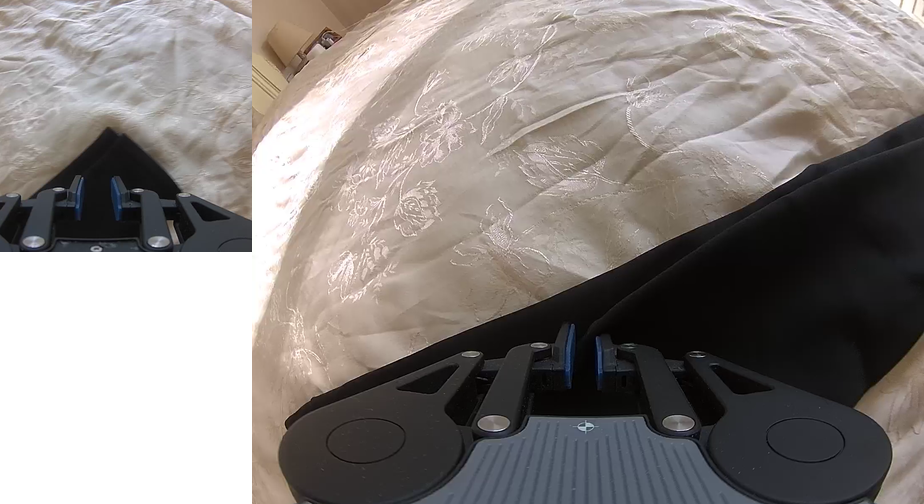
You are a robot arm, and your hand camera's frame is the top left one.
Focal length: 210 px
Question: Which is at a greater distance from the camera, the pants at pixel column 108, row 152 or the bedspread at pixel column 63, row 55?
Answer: bedspread

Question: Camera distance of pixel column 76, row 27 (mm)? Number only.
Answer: 404

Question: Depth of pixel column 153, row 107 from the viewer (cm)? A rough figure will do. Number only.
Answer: 26

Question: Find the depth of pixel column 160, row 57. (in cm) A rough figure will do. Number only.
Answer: 30

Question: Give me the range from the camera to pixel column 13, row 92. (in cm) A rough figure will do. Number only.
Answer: 34

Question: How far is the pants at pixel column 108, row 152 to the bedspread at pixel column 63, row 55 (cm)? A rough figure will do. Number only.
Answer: 24

